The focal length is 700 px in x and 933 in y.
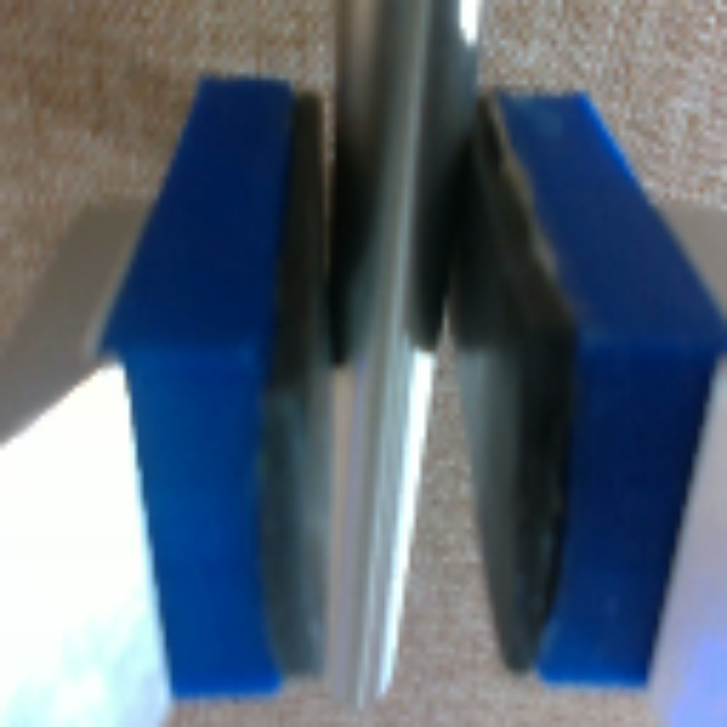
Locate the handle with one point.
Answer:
[400,343]

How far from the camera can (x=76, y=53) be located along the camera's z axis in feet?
0.39

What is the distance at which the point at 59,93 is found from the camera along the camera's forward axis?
0.400 ft

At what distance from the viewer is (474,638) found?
0.18 metres
